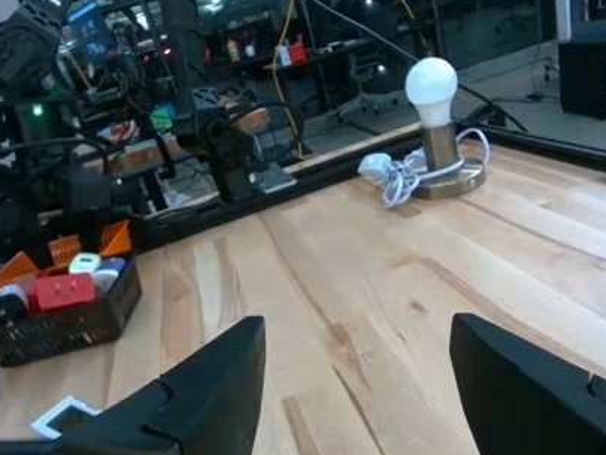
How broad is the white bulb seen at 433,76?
5.8cm
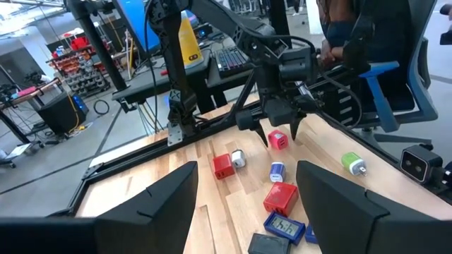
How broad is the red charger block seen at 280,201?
4.9cm
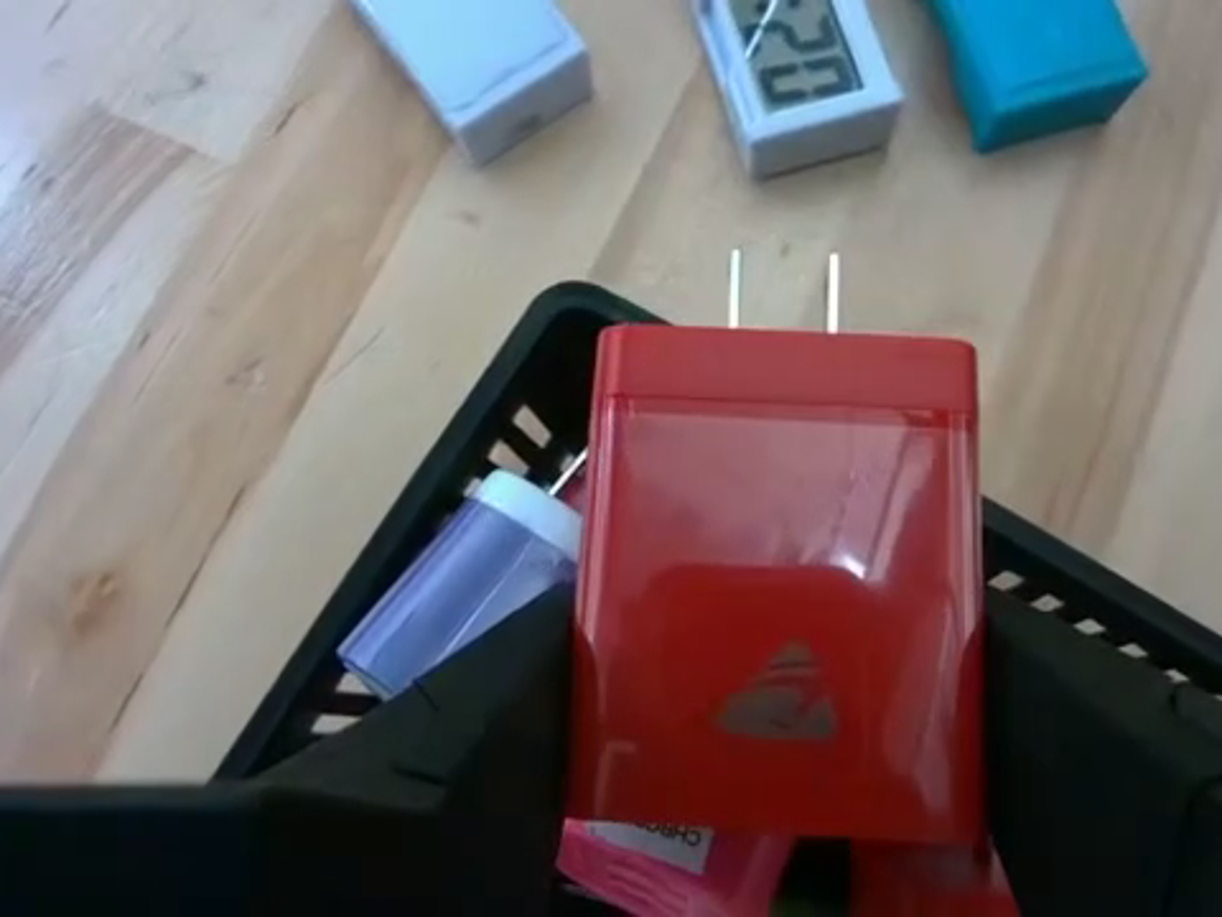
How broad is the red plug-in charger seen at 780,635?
4.1cm
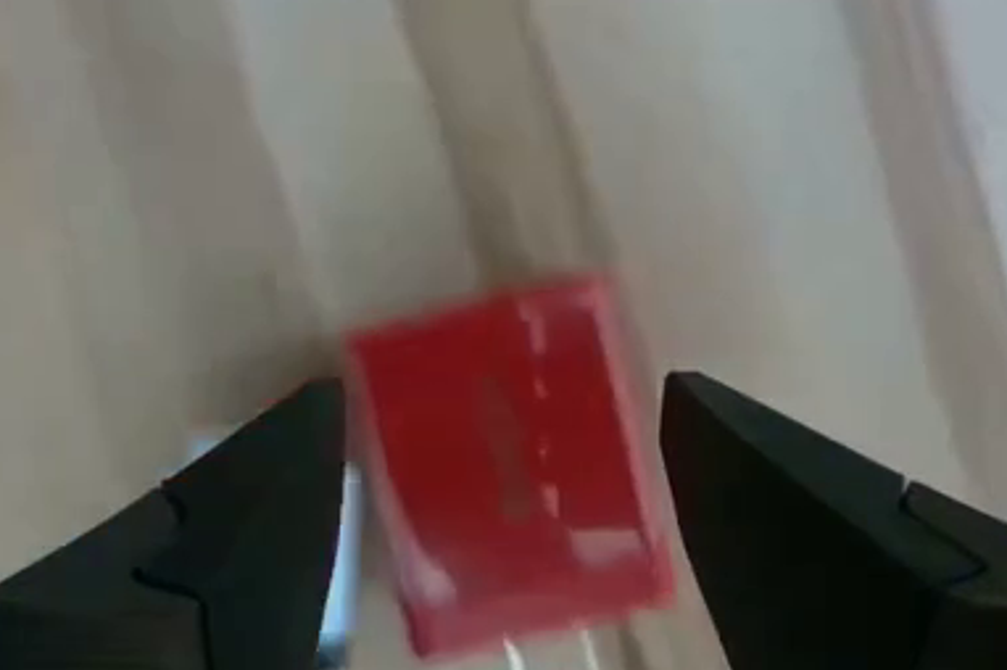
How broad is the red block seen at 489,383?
4.2cm
